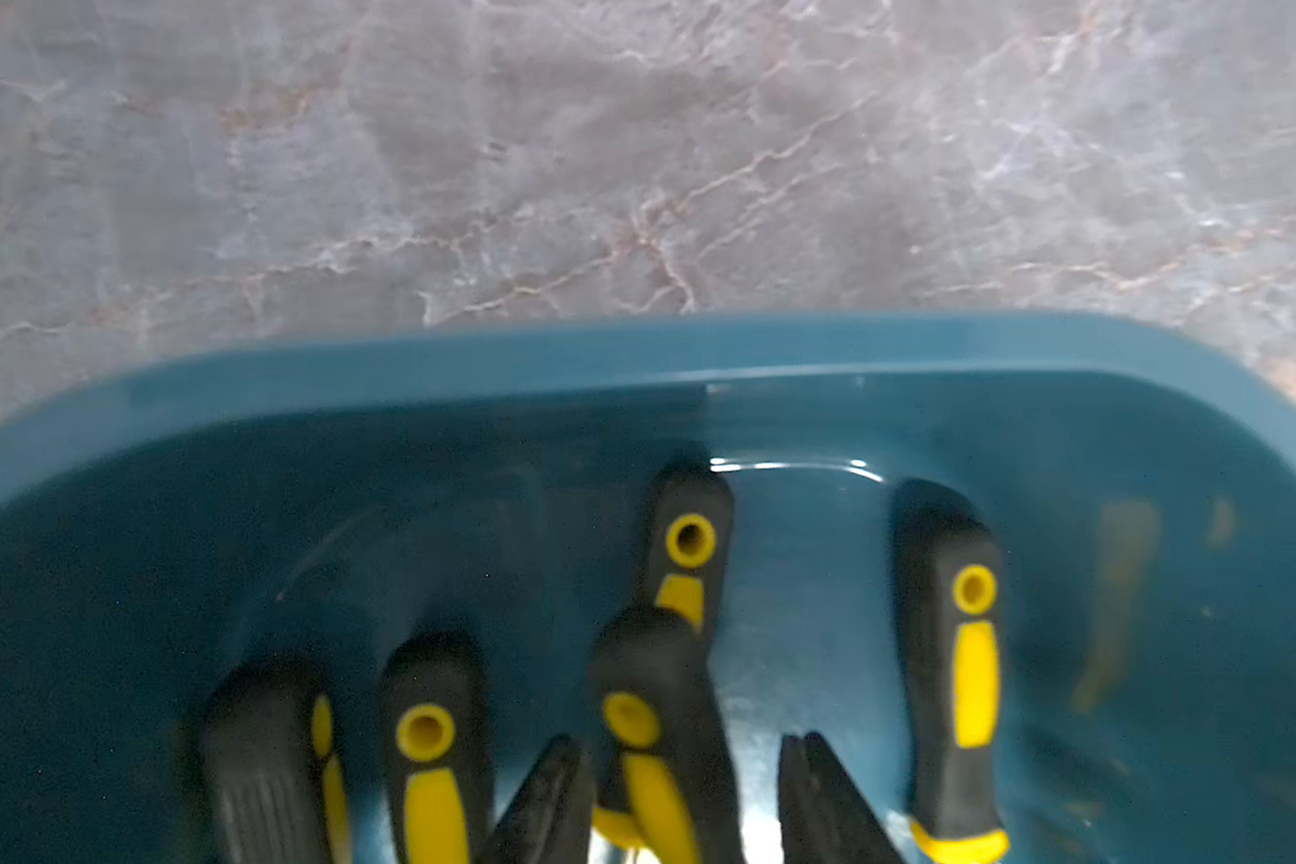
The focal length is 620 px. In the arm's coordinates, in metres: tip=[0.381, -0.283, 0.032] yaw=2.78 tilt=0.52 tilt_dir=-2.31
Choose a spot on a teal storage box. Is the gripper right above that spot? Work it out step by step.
Teal storage box: pixel (18, 662)
Spot straight below the gripper: (682, 758)
Gap right in the image ≈ -0.070 m
Gap up in the image ≈ 0.027 m
Image right, in the arm's axes = (cos(yaw), sin(yaw)) = (cos(2.78), sin(2.78)) = (-0.935, 0.354)
Image up, in the arm's axes = (-sin(yaw), cos(yaw)) = (-0.354, -0.935)
Move = gap right × image right + gap up × image up = -0.070 × (-0.935, 0.354) + 0.027 × (-0.354, -0.935) = (0.056, -0.050) m
New position = tip + move = (0.381, -0.283) + (0.056, -0.050) = (0.437, -0.333) m
Length of the move = √(0.056² + (-0.050)²) = 0.075 m
Lined up (within 0.02 m)? 0.075 ≥ 0.02, so no
